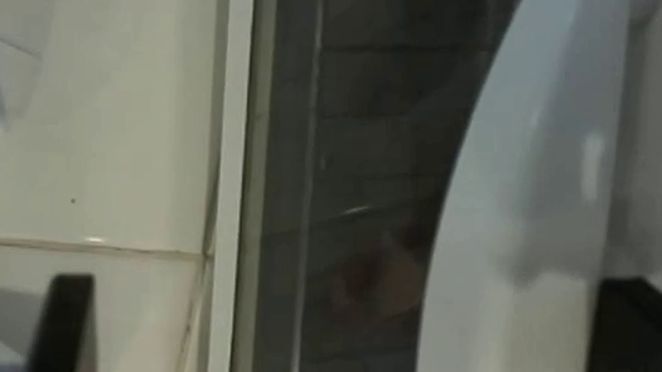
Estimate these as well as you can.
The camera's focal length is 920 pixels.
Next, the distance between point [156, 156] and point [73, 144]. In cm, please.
Somewhere around 3.2 cm.
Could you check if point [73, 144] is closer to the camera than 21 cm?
no
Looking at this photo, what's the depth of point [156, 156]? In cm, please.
Roughly 33.5 cm.
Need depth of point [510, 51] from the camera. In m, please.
The depth is 0.159 m.
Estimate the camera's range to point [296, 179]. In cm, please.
It's roughly 28.9 cm from the lens.
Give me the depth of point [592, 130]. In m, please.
Its depth is about 0.154 m.
